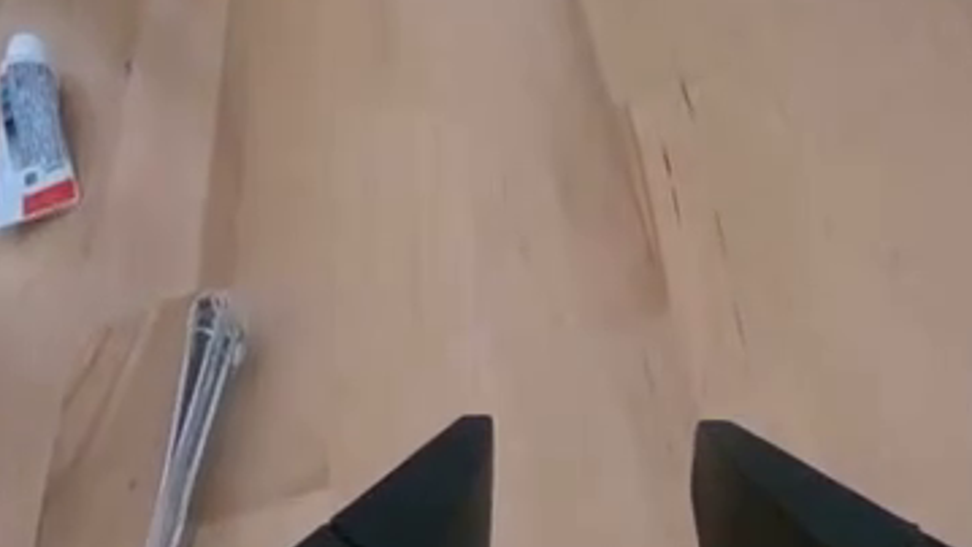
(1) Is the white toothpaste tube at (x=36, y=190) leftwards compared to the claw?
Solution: Yes
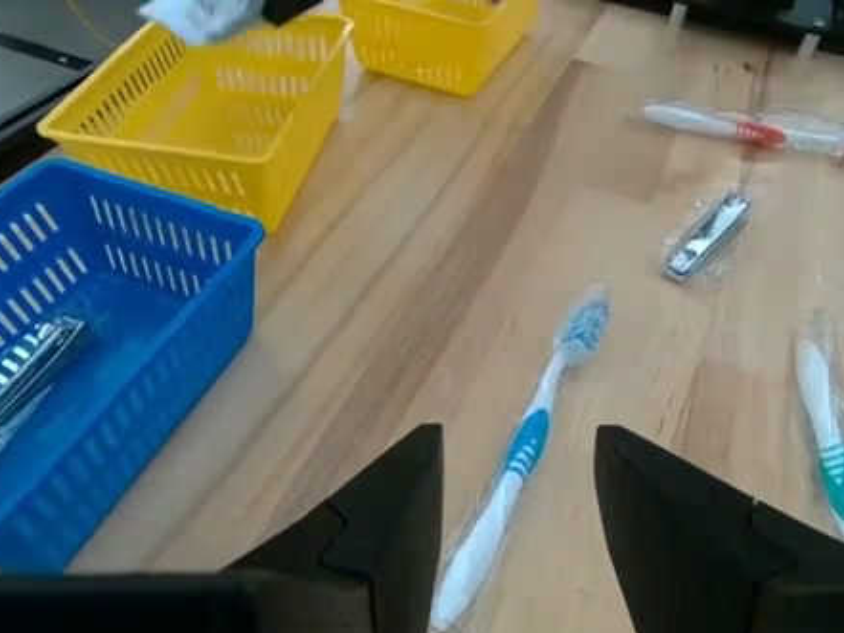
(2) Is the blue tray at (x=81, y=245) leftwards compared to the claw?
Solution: Yes
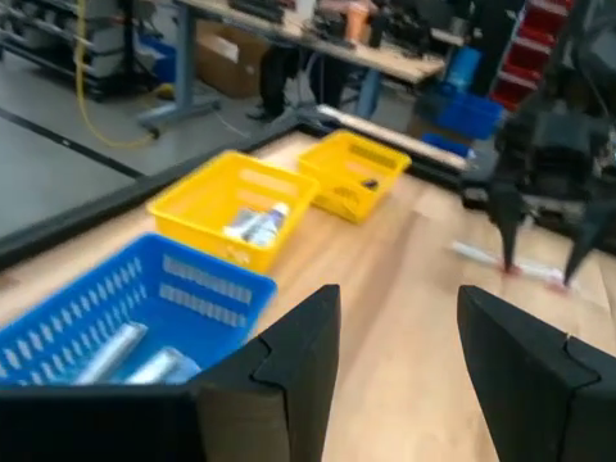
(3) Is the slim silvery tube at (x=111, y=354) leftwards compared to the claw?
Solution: Yes
